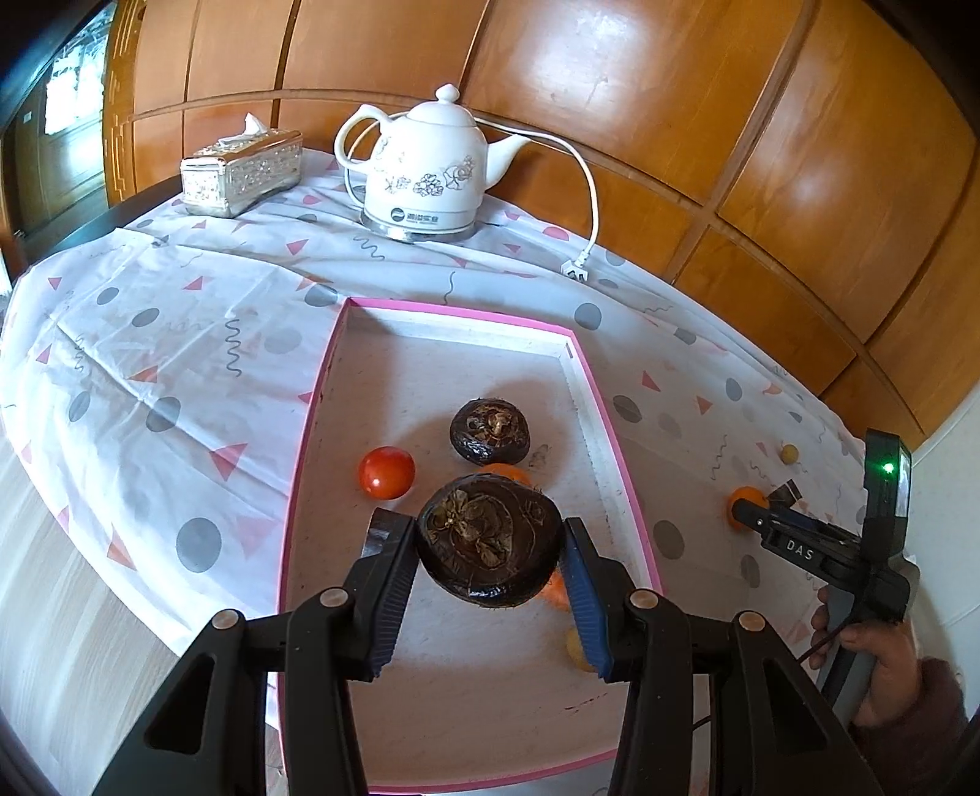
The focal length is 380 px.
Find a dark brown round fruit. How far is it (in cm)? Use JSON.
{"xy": [490, 541], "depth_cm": 10.4}
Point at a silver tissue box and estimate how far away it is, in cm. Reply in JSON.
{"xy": [242, 173], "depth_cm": 33.4}
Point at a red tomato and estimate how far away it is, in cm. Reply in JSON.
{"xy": [387, 471], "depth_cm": 18.7}
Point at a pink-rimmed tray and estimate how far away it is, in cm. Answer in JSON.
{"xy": [310, 443], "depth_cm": 19.1}
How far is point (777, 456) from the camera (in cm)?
37.0
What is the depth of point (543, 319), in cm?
35.7
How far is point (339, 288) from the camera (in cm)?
30.6
